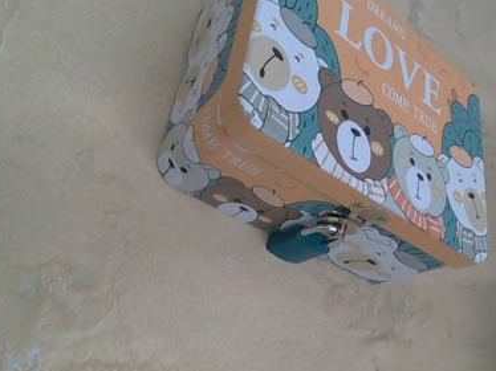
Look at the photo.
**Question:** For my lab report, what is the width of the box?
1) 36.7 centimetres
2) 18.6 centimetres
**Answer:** 2)

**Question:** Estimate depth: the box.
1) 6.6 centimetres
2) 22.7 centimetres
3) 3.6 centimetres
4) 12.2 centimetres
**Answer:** 2)

